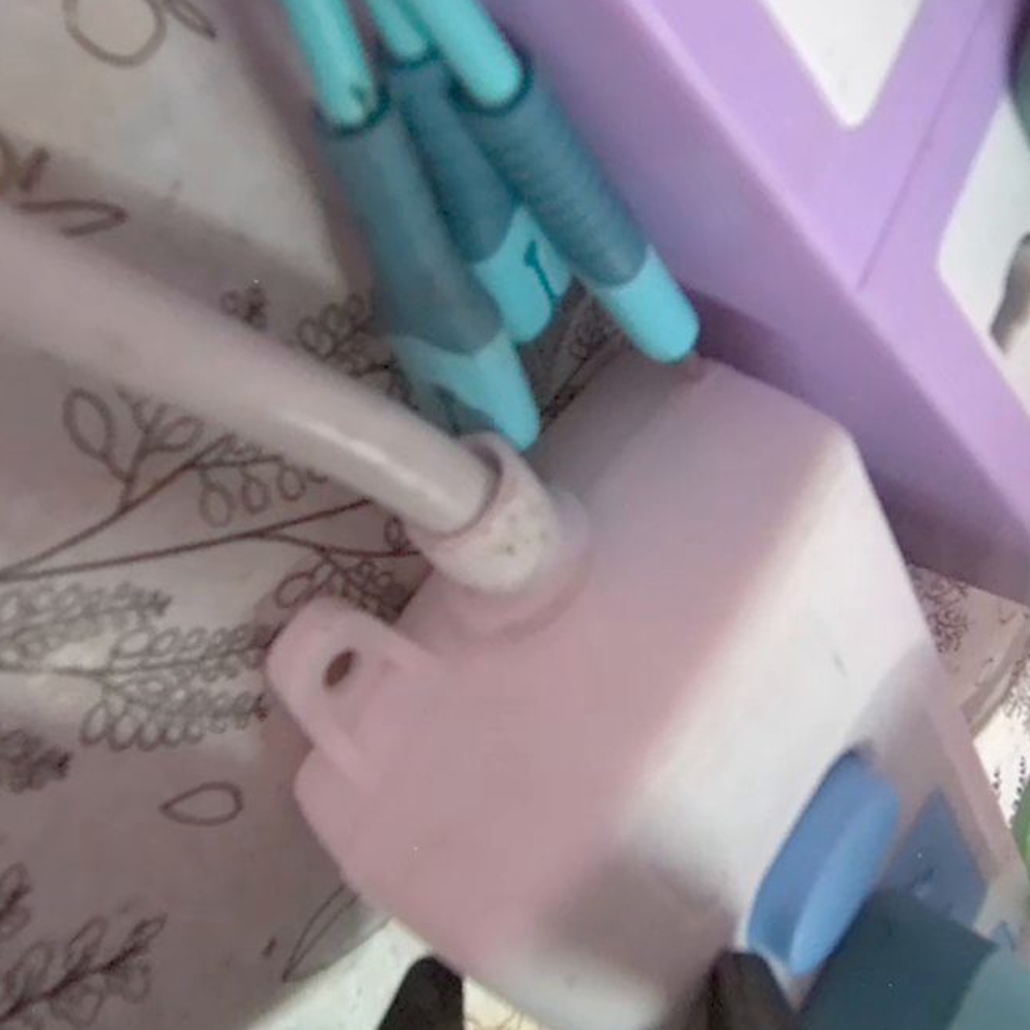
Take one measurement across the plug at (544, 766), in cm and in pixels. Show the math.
Real span: about 5.8 cm
Edges: (330, 851), (923, 618)
Apparent span = sqrt((923 - 330)^2 + (851 - 618)^2) = 637 px
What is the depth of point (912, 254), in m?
0.086
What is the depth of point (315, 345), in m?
0.085
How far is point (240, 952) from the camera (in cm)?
9.4
